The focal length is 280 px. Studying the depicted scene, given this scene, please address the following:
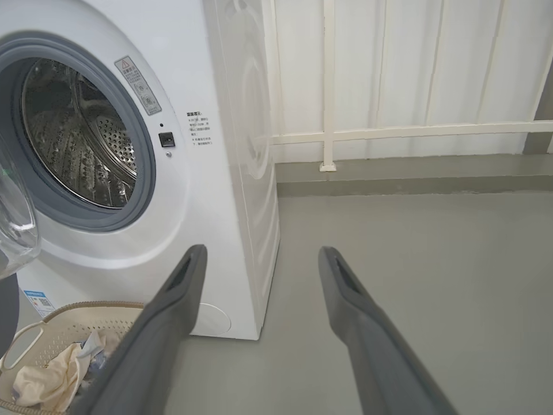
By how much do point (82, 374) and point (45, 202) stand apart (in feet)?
1.06

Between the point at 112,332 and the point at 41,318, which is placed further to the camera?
the point at 41,318

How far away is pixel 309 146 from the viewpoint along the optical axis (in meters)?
1.23

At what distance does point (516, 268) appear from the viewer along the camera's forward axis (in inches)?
29.03

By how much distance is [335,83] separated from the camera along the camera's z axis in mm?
1114

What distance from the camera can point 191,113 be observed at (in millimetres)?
368

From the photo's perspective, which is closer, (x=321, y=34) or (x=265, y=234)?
(x=265, y=234)

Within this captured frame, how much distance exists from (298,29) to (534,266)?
3.282 ft

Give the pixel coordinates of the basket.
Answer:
(57, 335)

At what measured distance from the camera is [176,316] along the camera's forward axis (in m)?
0.07

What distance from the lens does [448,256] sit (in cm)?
80.0

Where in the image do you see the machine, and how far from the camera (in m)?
(208,172), 0.407 m

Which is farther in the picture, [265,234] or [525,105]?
[525,105]

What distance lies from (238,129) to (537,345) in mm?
671

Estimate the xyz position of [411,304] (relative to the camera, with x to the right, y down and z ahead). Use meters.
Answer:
(0.301, 0.216, 0.670)

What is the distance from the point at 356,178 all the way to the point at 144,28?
3.103 feet

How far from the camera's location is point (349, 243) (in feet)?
2.93

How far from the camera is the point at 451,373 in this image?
0.52 metres

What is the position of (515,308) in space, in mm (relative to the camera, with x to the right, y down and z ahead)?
(504, 213, 635)
